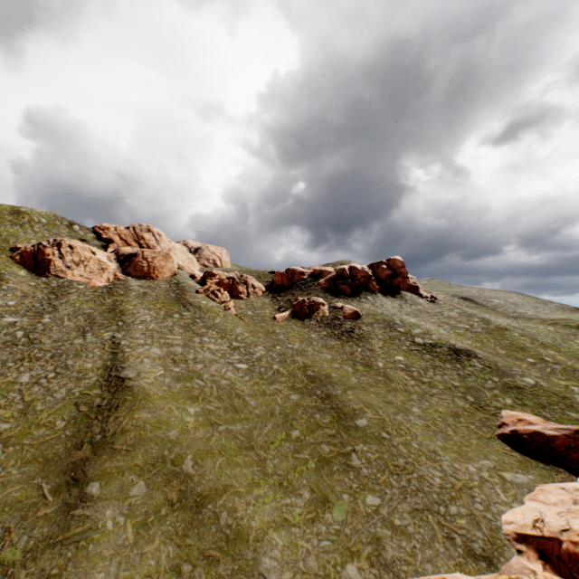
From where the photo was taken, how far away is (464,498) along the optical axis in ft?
66.3

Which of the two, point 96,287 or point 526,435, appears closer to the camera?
point 526,435

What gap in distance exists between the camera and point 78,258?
50.0 metres

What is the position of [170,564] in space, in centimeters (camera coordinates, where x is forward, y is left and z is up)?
(1584, 651, -1507)

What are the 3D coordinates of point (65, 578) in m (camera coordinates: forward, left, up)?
(14.56, 11.26, -14.54)

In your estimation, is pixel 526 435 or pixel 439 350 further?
pixel 439 350

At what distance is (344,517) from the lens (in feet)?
62.0

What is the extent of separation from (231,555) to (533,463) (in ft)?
82.8

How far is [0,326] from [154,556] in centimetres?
3279

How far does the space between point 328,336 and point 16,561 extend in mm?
35574

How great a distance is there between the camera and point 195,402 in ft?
89.7

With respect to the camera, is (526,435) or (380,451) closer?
(380,451)

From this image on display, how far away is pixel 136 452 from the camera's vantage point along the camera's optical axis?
833 inches

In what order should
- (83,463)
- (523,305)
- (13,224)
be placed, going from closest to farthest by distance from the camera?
(83,463), (13,224), (523,305)

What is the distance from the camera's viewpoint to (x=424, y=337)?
4275 cm

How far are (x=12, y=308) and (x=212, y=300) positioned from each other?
994 inches

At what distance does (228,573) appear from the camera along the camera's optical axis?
15664 millimetres

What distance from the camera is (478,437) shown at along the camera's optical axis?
87.6 feet

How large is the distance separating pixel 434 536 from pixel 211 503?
14.2 m

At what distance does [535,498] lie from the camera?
68.0ft

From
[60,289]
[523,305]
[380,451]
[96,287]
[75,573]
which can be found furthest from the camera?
[523,305]

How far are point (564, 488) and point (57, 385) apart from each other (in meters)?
42.3

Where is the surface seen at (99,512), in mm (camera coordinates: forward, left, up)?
(17562, 11498, -13529)
